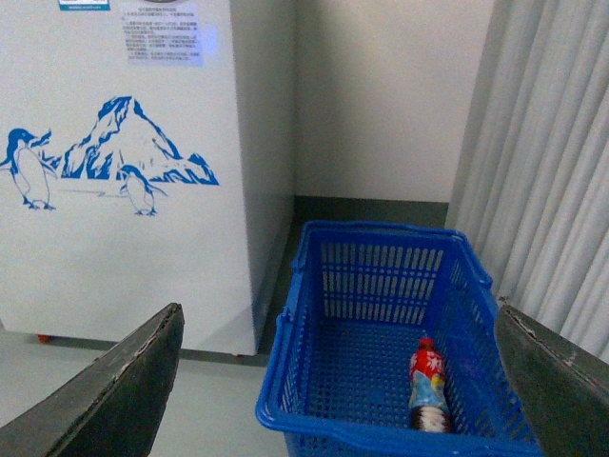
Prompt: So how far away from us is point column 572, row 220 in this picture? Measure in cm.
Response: 54.1 centimetres.

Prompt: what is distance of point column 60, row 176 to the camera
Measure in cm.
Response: 55.2 centimetres.

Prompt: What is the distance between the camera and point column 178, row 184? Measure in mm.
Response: 544 millimetres.

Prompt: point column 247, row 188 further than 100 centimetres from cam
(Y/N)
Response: N.

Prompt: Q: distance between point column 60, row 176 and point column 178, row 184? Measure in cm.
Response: 17.8 centimetres.

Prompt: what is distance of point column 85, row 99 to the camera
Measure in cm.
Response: 49.4 centimetres.

